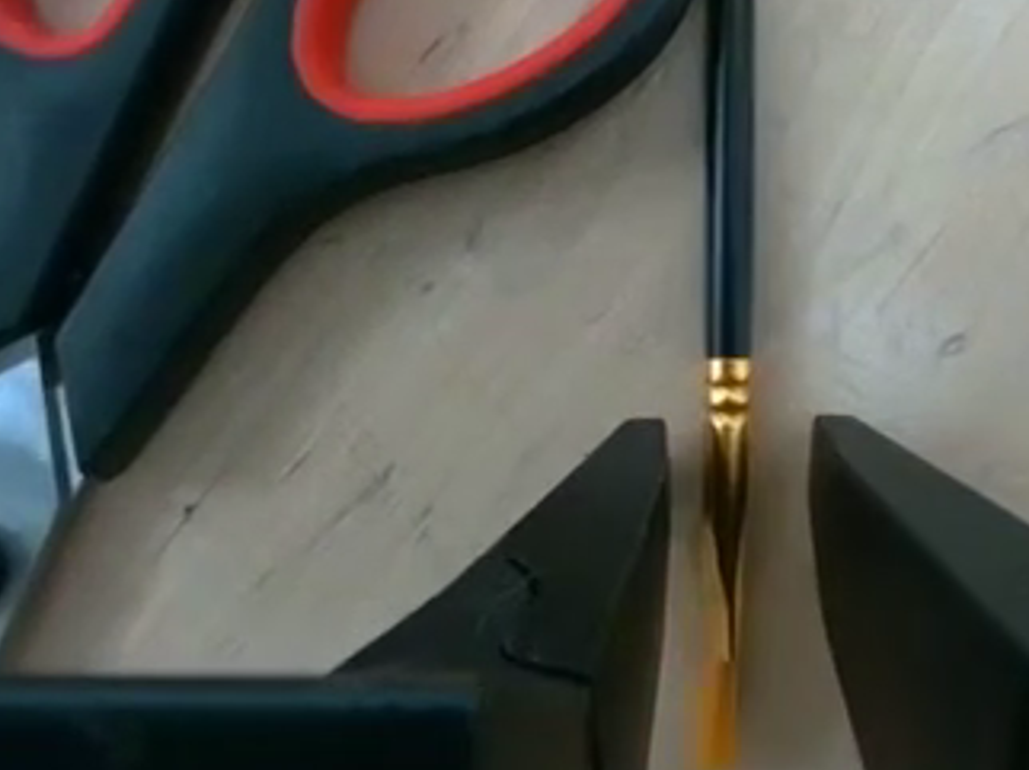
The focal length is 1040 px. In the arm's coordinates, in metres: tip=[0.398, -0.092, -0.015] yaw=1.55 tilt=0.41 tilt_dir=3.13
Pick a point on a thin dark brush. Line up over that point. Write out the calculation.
Thin dark brush: at (730, 71)
Spot straight below the gripper: (743, 456)
Offset right in the picture ≈ -0.001 m
Offset up in the picture ≈ 0.040 m
Picture right, in the arm's axes = (cos(yaw), sin(yaw)) = (cos(1.55), sin(1.55)) = (0.021, 1.000)
Picture up, in the arm's axes = (-sin(yaw), cos(yaw)) = (-1.000, 0.021)
Move = offset right * picture right + offset up * picture up = -0.001 * (0.021, 1.000) + 0.040 * (-1.000, 0.021) = (-0.040, 0.000) m
Goal = tip + move = (0.398, -0.092) + (-0.040, 0.000) = (0.358, -0.092) m
Distance to move = sqrt((-0.040)^2 + 0.000^2) = 0.040 m
Lined up before the move (within 0.02 m)? 0.040 >= 0.02, so no
